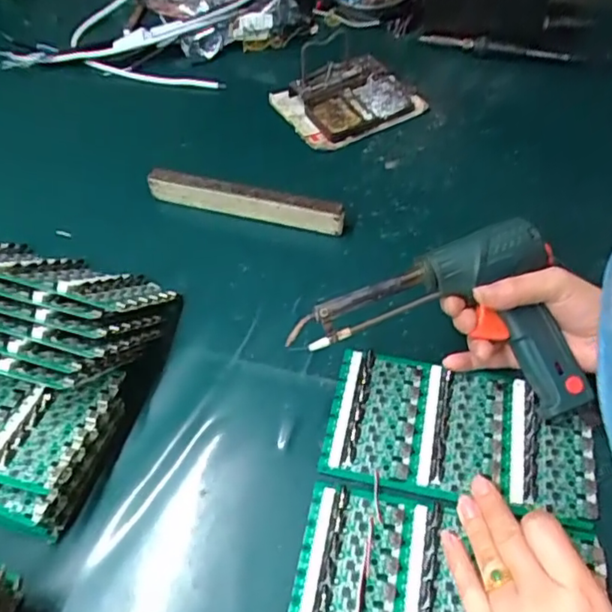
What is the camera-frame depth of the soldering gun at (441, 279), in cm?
41.7
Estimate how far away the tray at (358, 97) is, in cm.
64.2
